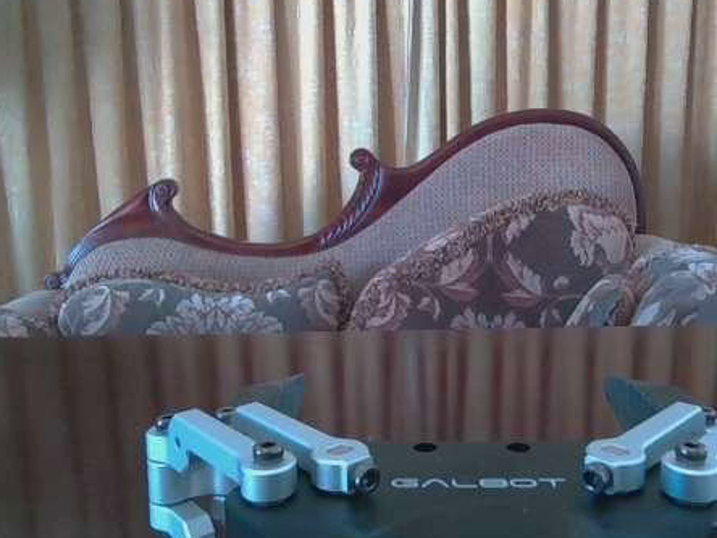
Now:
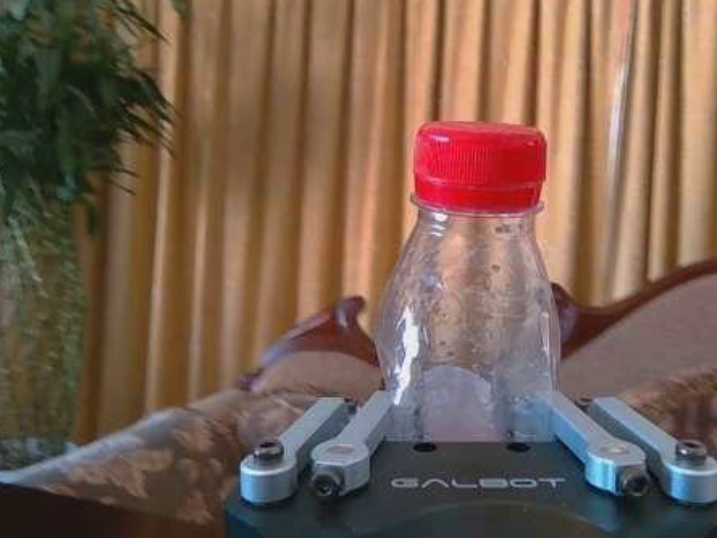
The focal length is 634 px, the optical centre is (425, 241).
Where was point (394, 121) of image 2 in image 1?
[183, 0]
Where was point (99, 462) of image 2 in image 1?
out of view
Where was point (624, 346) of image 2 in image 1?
[429, 199]
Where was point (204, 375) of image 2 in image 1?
out of view
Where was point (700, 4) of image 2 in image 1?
out of view
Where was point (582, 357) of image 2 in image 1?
[394, 214]
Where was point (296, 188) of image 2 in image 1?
[78, 76]
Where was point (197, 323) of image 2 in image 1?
out of view
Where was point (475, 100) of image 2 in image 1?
out of view
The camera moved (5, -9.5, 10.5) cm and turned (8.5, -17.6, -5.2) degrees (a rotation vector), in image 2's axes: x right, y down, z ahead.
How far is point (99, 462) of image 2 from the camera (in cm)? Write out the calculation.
Match in image 1: out of view, so can't triangulate
Depth by eye ≈ 126.0 cm
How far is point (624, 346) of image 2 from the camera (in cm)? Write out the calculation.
Match in image 1: (429, 199)
Lens distortion: small
With the camera's turn undone = (429, 199) rotated by (-8.5, 17.6, 5.2) degrees = (630, 304)
Shift in y = 304 - 346 = -42 px
Pixels from centre = 304 - 241 = 63 px
Depth = (focal length · move down - pixels from centre · move ahead) / shift = (634 · (-9.5) - 63 · 10.5) / (-42) = (-6023 - 661.5) / (-42) = -6684.5 / (-42) = 159.2 cm
